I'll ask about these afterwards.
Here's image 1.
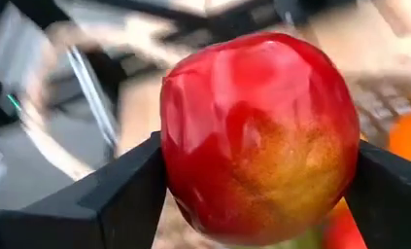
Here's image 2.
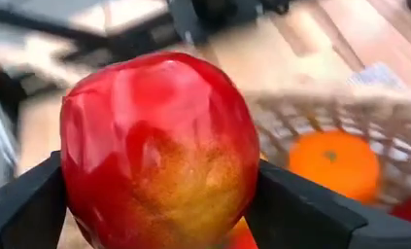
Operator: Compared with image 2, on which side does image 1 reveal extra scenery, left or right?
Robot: Left.
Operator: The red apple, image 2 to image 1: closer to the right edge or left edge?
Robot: Right edge.
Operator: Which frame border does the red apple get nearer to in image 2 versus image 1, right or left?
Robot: Left.
